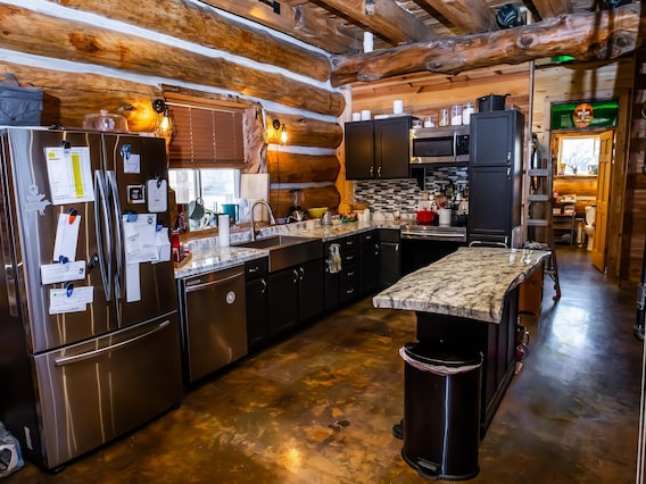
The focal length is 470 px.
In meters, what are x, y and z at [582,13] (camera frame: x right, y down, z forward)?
(2.57, -2.27, 4.70)

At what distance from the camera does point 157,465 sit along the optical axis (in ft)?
8.29

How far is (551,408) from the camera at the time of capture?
3.09 meters

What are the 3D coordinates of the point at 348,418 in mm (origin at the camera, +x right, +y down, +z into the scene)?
(162, 1125, 2982)

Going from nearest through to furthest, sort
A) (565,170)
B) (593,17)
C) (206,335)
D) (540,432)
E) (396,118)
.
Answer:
(540,432)
(206,335)
(593,17)
(396,118)
(565,170)

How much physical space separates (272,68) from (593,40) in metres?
3.07

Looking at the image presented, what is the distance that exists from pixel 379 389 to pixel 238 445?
1.12m

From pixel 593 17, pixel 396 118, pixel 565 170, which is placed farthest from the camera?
pixel 565 170

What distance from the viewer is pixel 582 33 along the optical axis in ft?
14.5

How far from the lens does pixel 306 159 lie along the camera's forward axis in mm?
5540

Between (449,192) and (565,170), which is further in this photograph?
(565,170)

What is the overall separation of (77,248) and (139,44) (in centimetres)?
175

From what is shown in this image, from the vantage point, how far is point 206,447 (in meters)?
2.69

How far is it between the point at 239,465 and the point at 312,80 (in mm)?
4409

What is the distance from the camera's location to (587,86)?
21.9ft

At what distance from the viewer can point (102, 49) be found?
3.16 m

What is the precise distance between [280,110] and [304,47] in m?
0.84

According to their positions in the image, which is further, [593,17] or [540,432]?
[593,17]

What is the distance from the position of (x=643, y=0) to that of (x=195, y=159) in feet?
13.5

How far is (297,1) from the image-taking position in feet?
14.8

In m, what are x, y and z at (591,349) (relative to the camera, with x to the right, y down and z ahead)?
(2.29, 0.92, 4.05)

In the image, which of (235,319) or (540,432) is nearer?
(540,432)

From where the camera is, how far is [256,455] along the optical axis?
2.61 metres
